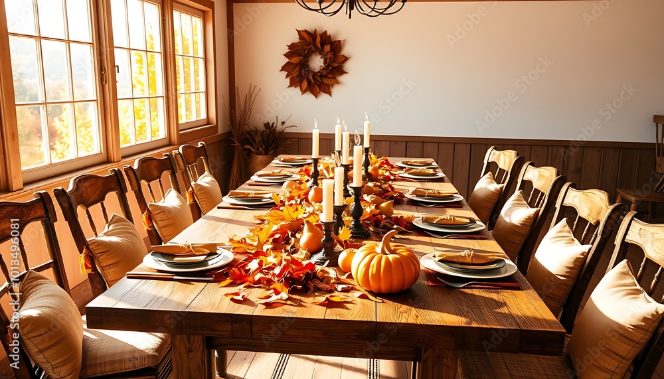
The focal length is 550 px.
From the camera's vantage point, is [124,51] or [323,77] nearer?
[124,51]

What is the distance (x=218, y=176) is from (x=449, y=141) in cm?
242

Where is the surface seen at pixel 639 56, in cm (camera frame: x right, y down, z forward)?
(296, -128, 532)

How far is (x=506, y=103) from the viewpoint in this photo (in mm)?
5566

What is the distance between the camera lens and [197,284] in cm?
164

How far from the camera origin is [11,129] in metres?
2.56

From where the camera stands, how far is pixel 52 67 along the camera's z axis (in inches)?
119

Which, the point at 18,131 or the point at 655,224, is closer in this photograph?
the point at 655,224

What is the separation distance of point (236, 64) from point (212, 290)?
4.57 m

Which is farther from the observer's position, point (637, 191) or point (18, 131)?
point (637, 191)

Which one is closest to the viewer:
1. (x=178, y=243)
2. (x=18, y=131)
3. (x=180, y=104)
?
(x=178, y=243)

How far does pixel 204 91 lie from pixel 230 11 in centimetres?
98

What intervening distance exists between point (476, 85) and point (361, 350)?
14.9 ft

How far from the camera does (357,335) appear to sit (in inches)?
55.6

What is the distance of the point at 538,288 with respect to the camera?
2.11 metres

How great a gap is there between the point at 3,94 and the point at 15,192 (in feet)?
1.47

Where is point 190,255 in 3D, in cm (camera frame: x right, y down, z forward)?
(-46, 21, 179)

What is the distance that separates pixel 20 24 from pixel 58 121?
0.56 meters

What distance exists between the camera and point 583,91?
545 centimetres

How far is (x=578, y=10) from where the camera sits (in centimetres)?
532

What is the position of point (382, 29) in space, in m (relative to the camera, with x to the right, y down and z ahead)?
(0.50, -1.61, 5.55)

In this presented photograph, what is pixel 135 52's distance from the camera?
3939mm

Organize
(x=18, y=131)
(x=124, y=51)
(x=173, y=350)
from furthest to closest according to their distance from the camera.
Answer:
1. (x=124, y=51)
2. (x=18, y=131)
3. (x=173, y=350)
